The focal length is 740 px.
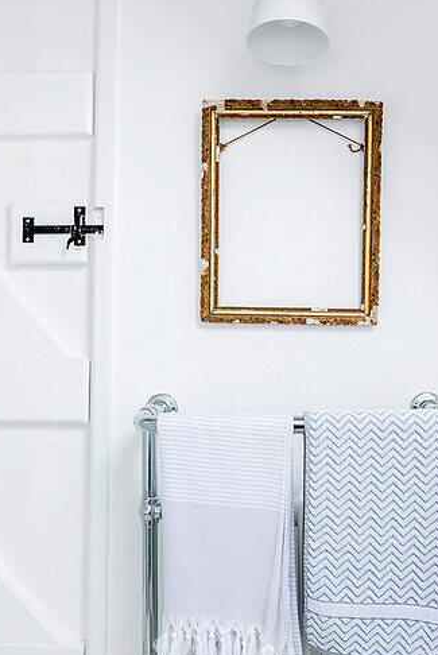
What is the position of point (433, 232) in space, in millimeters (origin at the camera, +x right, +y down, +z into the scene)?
(469, -208, 1574)

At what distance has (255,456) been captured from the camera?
1.42m

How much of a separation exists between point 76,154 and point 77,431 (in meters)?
0.63

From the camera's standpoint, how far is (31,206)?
1.71 metres

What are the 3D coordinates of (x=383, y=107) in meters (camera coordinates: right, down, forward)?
(0.36, -0.48, 1.58)

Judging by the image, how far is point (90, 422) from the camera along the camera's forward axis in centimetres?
167

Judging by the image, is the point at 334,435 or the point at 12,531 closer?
the point at 334,435

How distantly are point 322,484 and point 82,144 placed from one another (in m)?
0.92

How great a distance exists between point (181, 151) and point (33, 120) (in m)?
0.35

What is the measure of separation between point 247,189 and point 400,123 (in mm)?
366

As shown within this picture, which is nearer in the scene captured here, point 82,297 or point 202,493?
point 202,493

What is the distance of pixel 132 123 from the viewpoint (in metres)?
1.67

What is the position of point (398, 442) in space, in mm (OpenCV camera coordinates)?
(342, 218, 1374)

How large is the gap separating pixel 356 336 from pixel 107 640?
870mm

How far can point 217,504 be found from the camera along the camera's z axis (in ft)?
4.69

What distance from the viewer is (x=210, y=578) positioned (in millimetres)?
1437

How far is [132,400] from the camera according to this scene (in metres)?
1.67

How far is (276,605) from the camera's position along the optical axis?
4.62 feet

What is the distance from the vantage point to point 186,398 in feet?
5.39

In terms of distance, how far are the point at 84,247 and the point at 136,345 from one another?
0.25 metres

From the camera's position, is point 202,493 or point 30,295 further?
point 30,295
